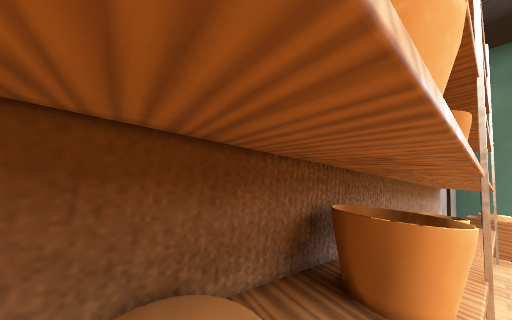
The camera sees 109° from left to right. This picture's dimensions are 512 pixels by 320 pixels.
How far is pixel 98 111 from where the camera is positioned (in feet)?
1.153

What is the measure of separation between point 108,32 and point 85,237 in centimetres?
41.6

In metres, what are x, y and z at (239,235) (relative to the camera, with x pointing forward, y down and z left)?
(0.592, 0.243, 0.053)

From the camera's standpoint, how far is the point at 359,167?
899 millimetres

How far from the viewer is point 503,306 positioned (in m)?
1.318

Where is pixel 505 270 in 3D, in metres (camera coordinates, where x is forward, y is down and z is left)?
(2.009, 1.208, -2.729)

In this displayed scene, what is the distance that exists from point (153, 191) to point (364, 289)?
2.230 ft

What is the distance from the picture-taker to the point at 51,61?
0.191 metres

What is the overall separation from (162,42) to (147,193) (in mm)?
389

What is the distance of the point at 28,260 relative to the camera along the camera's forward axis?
12.89 inches

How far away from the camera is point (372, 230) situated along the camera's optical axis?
53.7 centimetres

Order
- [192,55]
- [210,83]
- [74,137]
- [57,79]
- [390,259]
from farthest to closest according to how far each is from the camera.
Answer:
[390,259] → [74,137] → [57,79] → [210,83] → [192,55]

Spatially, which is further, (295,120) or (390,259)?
(390,259)

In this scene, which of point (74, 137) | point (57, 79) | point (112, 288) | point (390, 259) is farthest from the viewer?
point (390, 259)

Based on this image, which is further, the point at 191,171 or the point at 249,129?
the point at 191,171

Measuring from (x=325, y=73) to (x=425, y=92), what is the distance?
0.116m

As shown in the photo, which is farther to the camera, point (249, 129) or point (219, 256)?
point (219, 256)

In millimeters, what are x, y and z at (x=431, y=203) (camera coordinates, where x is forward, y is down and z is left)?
(2261, 535, -2160)

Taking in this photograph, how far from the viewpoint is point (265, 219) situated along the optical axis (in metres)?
0.660

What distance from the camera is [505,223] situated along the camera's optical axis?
239.6 centimetres

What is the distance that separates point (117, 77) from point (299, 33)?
20.8cm

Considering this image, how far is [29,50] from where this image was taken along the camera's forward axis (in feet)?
0.573

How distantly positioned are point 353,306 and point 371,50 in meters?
0.719
